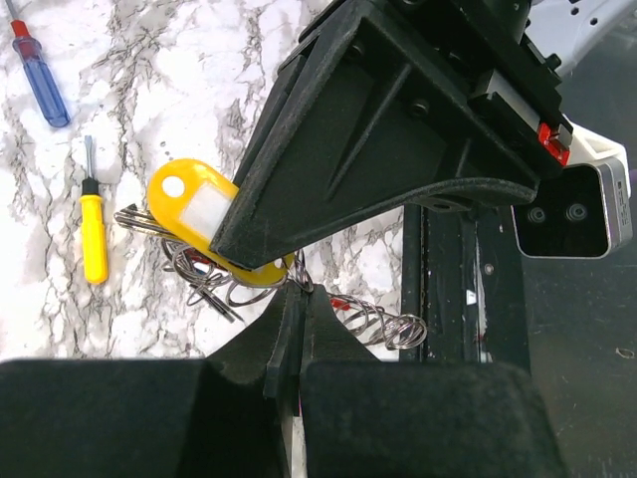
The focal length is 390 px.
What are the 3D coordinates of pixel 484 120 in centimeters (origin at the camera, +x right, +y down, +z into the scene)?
(5.5, -4.1, 13.0)

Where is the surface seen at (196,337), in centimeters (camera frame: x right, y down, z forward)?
(-11.5, 8.6, 35.9)

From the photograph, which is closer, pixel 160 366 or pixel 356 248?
pixel 160 366

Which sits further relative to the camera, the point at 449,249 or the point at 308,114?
the point at 449,249

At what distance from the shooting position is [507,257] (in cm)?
46.3

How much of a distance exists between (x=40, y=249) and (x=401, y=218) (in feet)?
1.19

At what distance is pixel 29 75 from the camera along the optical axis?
1.246 ft

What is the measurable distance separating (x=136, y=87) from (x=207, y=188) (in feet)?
1.27

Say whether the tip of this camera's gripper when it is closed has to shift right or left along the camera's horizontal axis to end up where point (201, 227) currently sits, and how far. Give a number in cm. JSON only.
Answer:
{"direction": "left", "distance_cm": 2.7}

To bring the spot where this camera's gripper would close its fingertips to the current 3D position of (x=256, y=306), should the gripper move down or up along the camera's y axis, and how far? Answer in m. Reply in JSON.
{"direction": "down", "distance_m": 0.042}

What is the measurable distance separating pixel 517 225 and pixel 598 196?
40mm

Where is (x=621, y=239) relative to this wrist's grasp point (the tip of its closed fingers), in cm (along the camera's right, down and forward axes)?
(13.4, -2.1, 1.5)

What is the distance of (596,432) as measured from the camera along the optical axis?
1.387 feet

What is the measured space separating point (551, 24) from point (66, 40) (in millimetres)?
491

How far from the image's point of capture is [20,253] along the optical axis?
345 mm

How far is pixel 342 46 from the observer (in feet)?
0.36

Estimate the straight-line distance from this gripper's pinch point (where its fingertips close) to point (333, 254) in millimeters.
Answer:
267

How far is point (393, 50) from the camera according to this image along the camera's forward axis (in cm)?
11.2

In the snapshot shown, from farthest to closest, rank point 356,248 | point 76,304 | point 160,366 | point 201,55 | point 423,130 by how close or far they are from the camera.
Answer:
point 201,55 → point 356,248 → point 76,304 → point 423,130 → point 160,366

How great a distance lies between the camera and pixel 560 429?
1.358 feet

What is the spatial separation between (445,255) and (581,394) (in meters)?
0.22

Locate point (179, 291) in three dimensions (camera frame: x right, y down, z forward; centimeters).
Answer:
(-13.4, 4.5, 36.7)

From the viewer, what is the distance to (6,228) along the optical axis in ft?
1.14

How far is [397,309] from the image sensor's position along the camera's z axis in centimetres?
41.4

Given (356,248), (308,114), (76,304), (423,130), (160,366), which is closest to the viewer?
(160,366)

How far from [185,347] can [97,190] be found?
0.17 meters

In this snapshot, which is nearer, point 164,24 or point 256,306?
point 256,306
